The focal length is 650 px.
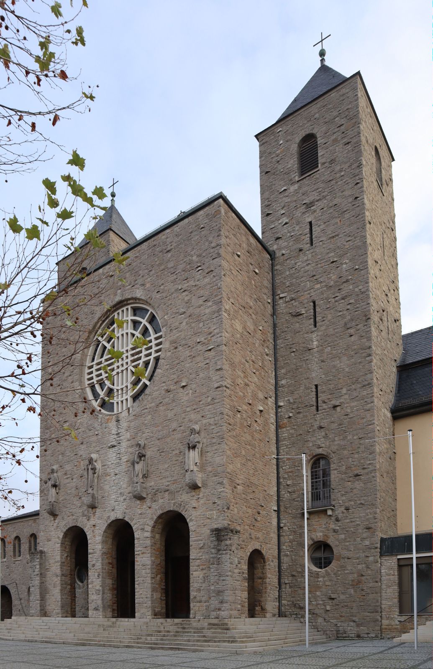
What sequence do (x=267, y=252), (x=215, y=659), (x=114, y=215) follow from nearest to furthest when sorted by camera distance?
1. (x=215, y=659)
2. (x=267, y=252)
3. (x=114, y=215)

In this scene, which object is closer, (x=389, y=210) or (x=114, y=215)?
(x=389, y=210)

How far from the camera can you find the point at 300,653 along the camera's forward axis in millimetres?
15109

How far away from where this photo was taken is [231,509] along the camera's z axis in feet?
61.8

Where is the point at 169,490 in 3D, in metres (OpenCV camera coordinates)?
(-1.46, 4.81, 20.16)

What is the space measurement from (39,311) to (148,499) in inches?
599

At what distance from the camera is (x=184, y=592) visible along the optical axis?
22125 millimetres

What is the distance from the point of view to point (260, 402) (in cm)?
2167

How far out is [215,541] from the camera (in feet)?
60.2

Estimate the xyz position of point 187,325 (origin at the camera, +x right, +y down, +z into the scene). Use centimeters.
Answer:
(-95, -28, 2144)

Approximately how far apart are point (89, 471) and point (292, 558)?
24.4ft

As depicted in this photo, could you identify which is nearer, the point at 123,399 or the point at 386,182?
the point at 123,399

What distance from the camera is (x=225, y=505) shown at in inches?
731

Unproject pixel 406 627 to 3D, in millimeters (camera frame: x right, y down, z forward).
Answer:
(5116, 7922, 17641)

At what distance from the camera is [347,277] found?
21922 millimetres

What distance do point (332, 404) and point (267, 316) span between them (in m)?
4.11

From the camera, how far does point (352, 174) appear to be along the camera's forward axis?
22891 mm

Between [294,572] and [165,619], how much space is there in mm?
4338

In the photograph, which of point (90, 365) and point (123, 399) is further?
point (90, 365)

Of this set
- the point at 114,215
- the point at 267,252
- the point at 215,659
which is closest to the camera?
the point at 215,659

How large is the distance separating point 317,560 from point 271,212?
12.6 m

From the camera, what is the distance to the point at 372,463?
19.4 m

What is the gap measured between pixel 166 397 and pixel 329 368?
5424 mm
